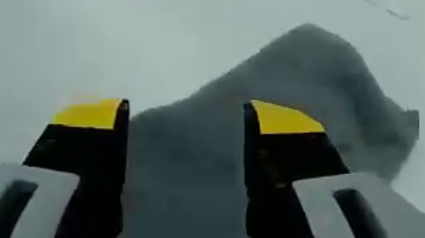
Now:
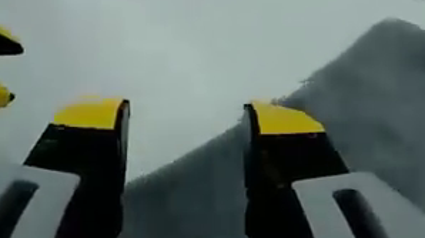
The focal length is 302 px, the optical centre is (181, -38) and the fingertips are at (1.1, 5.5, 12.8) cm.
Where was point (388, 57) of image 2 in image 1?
[298, 67]
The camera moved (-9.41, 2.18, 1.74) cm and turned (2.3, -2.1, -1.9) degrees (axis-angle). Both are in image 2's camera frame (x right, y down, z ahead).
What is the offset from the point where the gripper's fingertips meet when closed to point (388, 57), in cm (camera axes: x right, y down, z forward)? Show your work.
Match in image 1: (298, 67)
Lens distortion: too large to triangulate
Depth by eye ≈ 26.1 cm
Right of the camera ≈ 22.5 cm
Down from the camera ≈ 10.4 cm
Offset = (right, down, depth) − fingertips = (22.5, 10.4, 26.1) − (1.1, 5.5, 12.8) = (21.4, 4.9, 13.3) cm
Between the fingers? no
